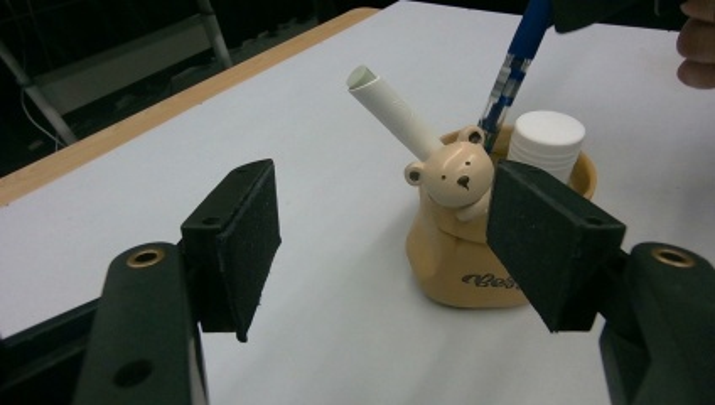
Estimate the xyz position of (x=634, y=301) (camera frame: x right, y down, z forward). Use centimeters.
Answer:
(4.7, 1.7, 6.2)

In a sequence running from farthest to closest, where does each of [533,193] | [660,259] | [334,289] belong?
[334,289] > [533,193] > [660,259]

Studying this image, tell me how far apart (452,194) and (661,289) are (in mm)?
88

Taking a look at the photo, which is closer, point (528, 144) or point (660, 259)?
point (660, 259)

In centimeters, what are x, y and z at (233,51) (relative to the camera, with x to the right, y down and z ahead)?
(-78.0, -95.3, 229.4)

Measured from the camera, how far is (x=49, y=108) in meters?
1.357

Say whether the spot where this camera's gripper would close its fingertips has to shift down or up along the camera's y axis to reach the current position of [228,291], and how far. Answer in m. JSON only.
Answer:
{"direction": "down", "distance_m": 0.023}

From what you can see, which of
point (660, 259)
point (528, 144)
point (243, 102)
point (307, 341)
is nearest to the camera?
point (660, 259)

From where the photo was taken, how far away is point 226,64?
69.95 inches

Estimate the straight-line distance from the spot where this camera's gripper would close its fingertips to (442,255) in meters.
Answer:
0.088

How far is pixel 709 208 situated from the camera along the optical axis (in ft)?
0.775

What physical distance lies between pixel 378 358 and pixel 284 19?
8.861 ft

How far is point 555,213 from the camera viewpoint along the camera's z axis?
0.077m

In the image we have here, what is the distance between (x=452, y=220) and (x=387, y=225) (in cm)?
10.0

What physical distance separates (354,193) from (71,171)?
286 millimetres

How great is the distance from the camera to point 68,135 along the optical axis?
1425mm

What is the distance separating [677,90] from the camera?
0.336 meters

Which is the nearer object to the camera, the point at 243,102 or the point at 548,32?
the point at 243,102

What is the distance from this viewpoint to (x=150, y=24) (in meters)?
1.860

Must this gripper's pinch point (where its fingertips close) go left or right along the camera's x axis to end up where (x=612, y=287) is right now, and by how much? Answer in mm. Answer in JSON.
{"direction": "right", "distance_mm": 45}

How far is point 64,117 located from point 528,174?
7.472 feet

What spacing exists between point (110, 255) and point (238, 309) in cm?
24.5

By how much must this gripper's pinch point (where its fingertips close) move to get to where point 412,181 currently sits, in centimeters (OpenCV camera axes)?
(1.8, -0.4, 4.7)

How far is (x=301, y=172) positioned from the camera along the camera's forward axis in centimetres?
31.2

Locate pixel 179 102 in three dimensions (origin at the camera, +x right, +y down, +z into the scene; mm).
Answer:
(-233, -132, 477)

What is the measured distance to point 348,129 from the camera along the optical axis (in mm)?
353

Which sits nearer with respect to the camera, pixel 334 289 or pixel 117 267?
pixel 117 267
